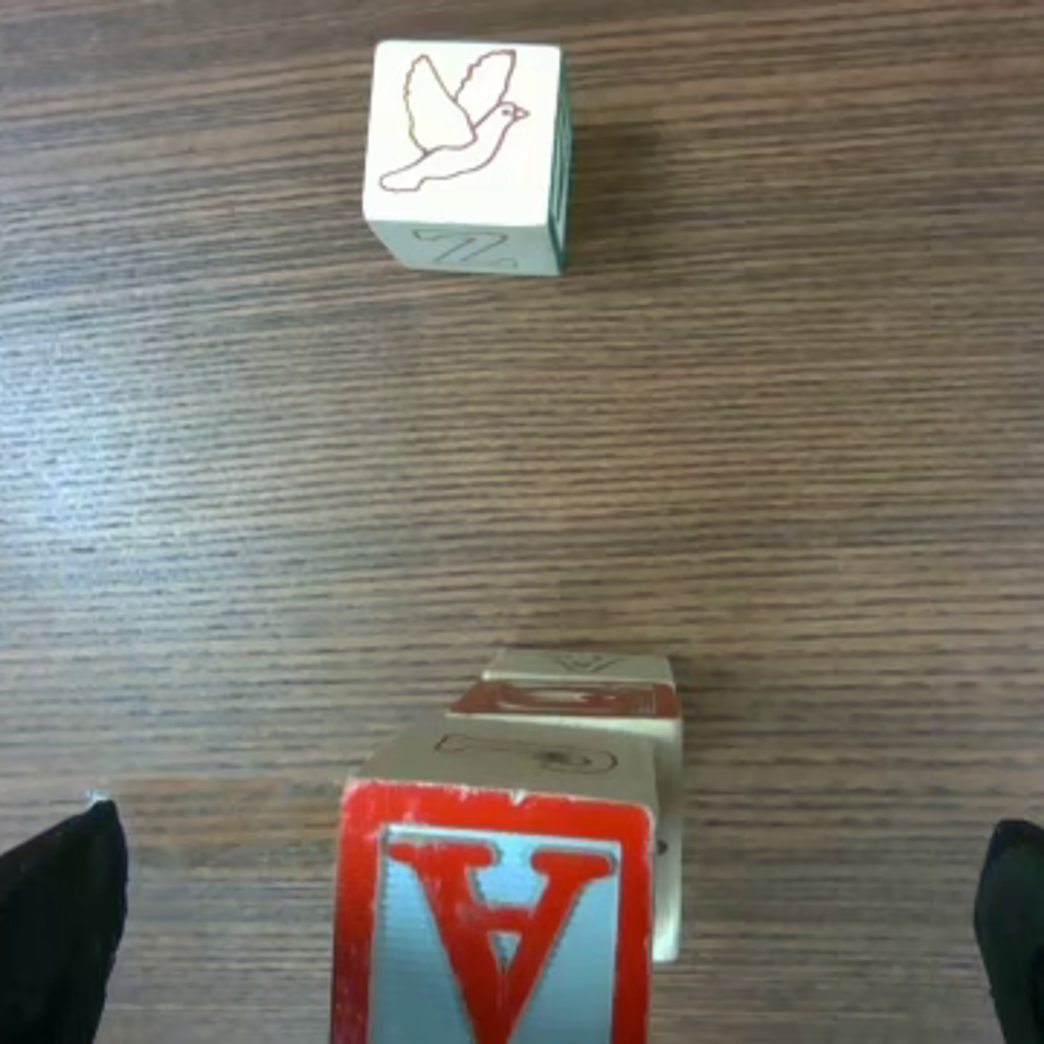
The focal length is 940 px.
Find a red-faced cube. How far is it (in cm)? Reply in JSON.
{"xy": [497, 810], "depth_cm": 8.6}
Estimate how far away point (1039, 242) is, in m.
0.171
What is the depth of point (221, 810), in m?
0.182
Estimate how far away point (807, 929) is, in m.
0.172
